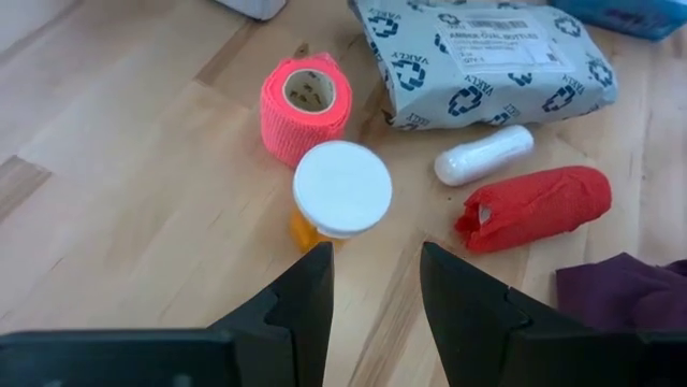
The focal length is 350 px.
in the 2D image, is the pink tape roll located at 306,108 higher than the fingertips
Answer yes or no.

Yes.

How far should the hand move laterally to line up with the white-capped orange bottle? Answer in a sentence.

It's 1.2 centimetres left.

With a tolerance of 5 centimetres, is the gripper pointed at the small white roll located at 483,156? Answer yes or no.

no

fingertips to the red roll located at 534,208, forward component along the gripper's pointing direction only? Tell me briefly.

11.5 centimetres more.

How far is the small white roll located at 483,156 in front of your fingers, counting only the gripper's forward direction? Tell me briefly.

The small white roll located at 483,156: 14.7 centimetres.

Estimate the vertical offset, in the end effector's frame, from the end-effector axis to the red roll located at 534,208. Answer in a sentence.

You'd move 2.9 centimetres down.

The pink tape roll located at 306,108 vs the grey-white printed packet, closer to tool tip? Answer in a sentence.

The answer is the pink tape roll.

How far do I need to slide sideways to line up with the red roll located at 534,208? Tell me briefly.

Close to 11.3 centimetres right.

